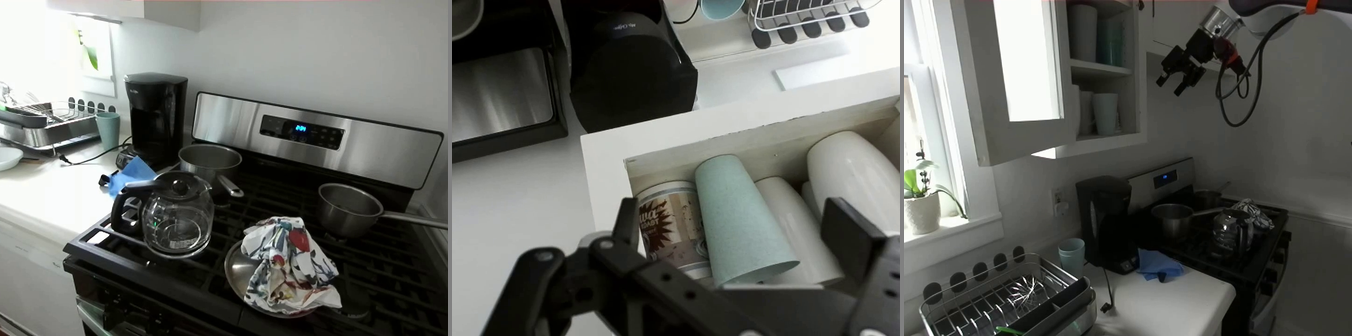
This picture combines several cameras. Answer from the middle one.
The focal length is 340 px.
<question>Looking at this photo, is point (613, 261) farther from the camera than the light blue cup @ (744, 219)?</question>
<answer>No.</answer>
<question>What is the direct line distance between the top wall cabinet @ (606, 173) and the light blue cup @ (744, 219)?</question>
<answer>Approx. 14.1 centimeters.</answer>
<question>closer to camera: the top wall cabinet @ (606, 173) or the white mug @ (798, 233)?</question>
<answer>The top wall cabinet.</answer>
<question>How far does the camera sit from point (885, 323)?</question>
<answer>Approx. 7.3 centimeters.</answer>
